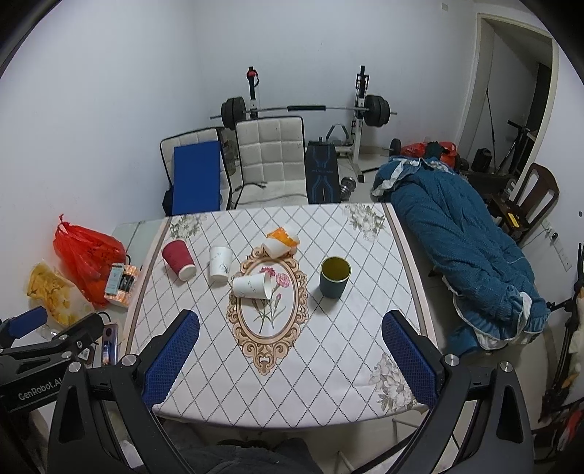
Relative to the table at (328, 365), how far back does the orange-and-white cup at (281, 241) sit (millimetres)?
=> Roughly 156 millimetres.
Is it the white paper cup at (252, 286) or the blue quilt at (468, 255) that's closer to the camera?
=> Pretty sure it's the white paper cup.
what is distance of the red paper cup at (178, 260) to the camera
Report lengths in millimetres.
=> Approximately 614 millimetres.
